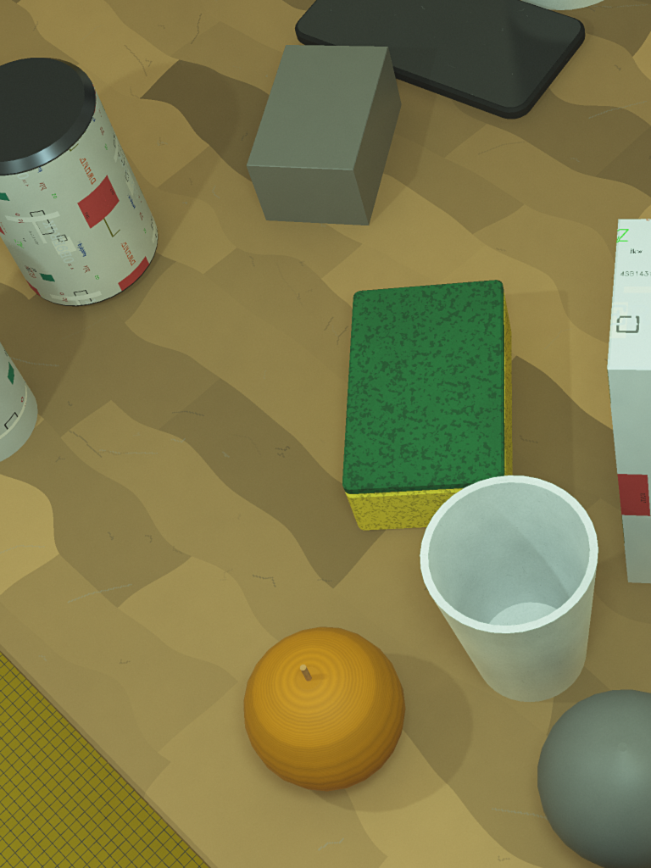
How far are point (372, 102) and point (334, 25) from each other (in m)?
0.106

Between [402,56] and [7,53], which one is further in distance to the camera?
[7,53]

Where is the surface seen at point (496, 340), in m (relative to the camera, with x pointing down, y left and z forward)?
(-0.042, -0.076, 0.707)

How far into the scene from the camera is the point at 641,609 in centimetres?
66.7

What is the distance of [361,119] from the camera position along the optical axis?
79.0cm

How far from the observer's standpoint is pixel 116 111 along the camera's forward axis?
892 millimetres

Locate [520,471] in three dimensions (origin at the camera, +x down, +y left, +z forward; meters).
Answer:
(0.017, -0.088, 0.714)

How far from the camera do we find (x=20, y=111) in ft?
2.445

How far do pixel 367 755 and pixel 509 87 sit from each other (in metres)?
0.381

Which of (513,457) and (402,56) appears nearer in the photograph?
(513,457)

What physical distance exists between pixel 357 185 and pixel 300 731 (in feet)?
0.966

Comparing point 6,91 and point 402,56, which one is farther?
point 402,56

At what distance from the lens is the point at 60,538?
0.746 meters

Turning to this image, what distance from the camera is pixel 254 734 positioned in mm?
624

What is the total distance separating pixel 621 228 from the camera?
0.571 meters

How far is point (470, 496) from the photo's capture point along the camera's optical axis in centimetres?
61.3

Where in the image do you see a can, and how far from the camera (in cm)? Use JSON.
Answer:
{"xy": [68, 187], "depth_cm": 74.6}

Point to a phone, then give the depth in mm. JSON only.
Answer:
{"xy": [456, 45], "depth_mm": 854}

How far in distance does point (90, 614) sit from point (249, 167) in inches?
9.29
